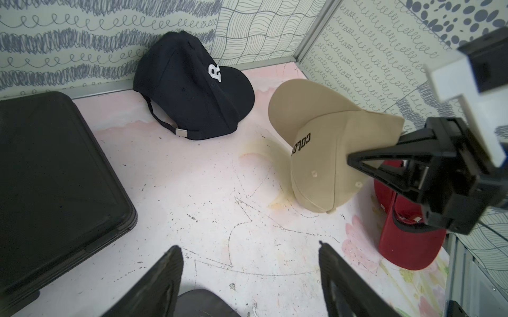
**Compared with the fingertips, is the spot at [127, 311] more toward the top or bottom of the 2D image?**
bottom

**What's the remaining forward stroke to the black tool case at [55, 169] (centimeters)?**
9.9 centimeters

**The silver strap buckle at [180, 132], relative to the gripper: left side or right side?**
left

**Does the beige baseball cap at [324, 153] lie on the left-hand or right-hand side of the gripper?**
right

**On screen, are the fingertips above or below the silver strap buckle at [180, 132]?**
below

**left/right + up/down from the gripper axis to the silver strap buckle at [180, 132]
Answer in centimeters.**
12.4 centimeters to the left and 2.3 centimeters down

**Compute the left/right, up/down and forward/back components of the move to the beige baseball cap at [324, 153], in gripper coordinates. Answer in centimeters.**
10.4 centimeters to the right, 2.4 centimeters down and 16.1 centimeters forward

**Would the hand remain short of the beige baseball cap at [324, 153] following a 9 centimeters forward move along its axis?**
yep

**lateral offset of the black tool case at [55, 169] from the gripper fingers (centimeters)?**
20.7 centimeters to the left

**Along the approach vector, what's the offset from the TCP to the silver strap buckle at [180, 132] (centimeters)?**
23.8 centimeters

